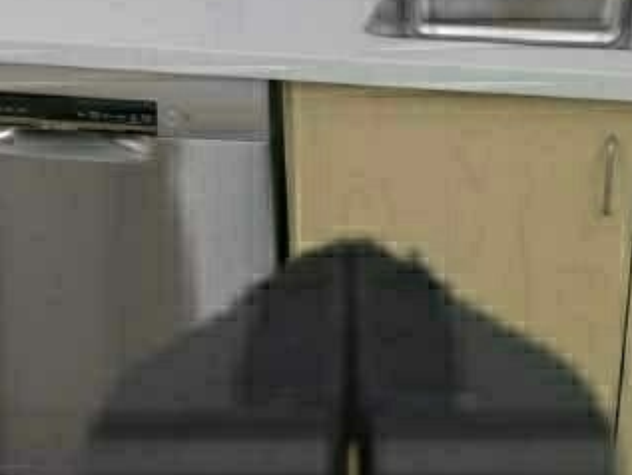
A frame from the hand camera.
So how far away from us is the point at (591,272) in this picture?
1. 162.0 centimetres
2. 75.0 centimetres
1
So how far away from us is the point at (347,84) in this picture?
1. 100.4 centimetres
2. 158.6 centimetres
2
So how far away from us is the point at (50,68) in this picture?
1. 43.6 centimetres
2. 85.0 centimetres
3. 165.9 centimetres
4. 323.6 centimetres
3
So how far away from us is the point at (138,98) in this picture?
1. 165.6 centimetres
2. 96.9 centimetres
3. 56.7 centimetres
1
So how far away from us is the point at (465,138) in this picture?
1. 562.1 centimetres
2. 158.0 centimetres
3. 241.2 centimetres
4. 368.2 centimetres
2
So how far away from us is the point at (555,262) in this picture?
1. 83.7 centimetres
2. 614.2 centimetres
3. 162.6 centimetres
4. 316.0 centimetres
3
